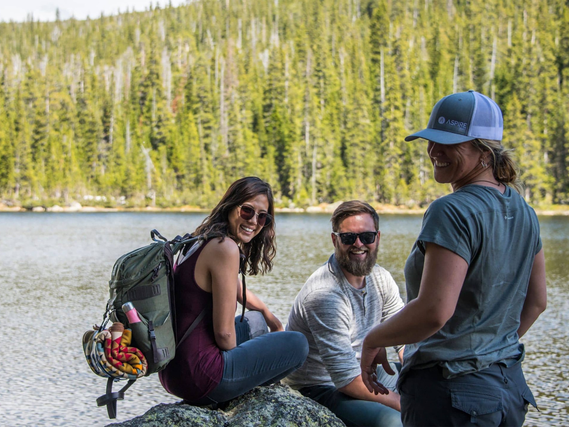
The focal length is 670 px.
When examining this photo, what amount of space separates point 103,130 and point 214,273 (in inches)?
2510

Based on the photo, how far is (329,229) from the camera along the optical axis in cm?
2811

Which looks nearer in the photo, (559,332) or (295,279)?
(559,332)

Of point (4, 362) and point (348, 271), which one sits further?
point (4, 362)

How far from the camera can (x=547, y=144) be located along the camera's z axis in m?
56.5

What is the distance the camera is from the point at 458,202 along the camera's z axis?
174 centimetres

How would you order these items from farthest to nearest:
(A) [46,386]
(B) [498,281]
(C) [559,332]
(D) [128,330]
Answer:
1. (C) [559,332]
2. (A) [46,386]
3. (D) [128,330]
4. (B) [498,281]

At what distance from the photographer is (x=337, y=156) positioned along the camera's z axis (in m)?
57.8

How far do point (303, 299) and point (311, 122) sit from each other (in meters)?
55.3

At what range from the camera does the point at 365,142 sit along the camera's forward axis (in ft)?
188

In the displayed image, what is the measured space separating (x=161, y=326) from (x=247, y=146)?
56210 millimetres

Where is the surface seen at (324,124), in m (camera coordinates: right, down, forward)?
(3.54, -7.92, 59.79)

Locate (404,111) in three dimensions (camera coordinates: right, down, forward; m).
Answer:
(10.86, -9.17, 61.38)

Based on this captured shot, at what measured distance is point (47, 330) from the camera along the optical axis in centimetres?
853

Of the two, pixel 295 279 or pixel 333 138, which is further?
pixel 333 138

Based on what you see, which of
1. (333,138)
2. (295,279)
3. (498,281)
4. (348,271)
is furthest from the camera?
(333,138)

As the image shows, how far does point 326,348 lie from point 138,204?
50264 millimetres

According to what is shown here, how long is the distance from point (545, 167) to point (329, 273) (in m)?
55.4

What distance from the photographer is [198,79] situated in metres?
63.4

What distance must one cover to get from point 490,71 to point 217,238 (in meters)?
66.4

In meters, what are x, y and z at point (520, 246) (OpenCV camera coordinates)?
(0.64, 0.09, 1.87)

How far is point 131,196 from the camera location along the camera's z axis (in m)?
54.3

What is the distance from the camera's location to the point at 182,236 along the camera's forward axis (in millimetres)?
3183
